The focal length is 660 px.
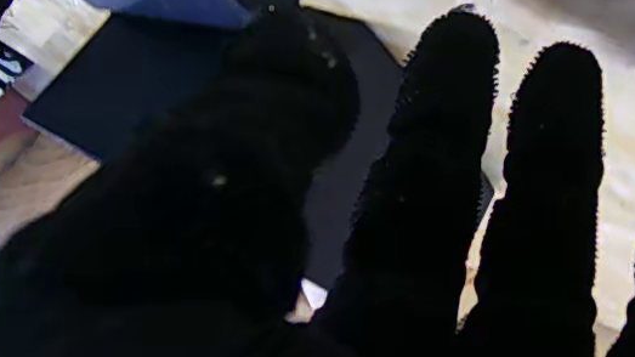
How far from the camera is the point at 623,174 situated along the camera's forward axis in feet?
0.672

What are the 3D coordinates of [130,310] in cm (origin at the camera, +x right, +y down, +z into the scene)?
(-1.6, 1.1, 6.7)

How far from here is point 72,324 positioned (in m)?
0.067

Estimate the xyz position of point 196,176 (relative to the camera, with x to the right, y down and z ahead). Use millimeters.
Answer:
(-12, -1, 74)

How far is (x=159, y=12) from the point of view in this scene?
0.781 ft

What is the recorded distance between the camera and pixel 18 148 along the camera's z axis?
1154 millimetres

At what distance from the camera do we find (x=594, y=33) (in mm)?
143

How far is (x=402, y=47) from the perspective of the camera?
217 mm

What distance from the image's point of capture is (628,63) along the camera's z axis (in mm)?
145

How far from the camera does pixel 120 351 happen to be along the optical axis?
64 millimetres

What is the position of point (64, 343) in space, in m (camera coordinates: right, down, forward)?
(-0.020, 0.014, 0.066)

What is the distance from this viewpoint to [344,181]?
225 mm
